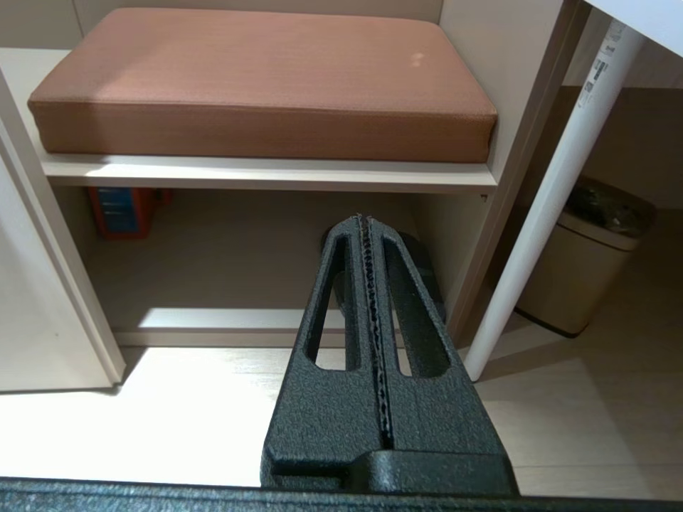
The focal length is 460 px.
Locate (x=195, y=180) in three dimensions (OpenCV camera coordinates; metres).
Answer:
(-0.219, -0.113, 0.678)

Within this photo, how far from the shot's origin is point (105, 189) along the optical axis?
0.99m

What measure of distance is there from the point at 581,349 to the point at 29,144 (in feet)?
3.60

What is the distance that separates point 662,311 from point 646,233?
0.39 metres

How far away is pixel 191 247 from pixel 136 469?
493mm

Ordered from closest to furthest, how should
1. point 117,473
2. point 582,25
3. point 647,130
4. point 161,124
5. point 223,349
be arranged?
point 582,25, point 161,124, point 117,473, point 223,349, point 647,130

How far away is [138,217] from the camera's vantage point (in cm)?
104.1

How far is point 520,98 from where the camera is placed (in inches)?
25.31

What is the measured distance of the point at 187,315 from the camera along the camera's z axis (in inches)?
37.21

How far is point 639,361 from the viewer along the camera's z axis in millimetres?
1037

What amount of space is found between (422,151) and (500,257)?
0.44m

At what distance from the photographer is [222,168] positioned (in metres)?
0.69

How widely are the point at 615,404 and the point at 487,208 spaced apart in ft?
1.76

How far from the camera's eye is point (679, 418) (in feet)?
3.11

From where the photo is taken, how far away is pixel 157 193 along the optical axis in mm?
1151

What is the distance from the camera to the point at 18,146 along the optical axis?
1.774 feet

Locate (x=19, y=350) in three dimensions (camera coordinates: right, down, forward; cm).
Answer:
(-55.8, 16.3, 76.5)

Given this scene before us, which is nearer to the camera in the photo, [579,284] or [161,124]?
[161,124]

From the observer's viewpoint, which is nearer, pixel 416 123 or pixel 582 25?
pixel 582 25

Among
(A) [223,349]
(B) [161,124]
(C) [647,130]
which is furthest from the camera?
(C) [647,130]

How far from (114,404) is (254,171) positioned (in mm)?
531

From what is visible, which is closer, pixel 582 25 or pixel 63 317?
pixel 582 25

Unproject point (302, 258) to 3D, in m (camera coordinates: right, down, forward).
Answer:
(-0.093, 0.005, 1.078)
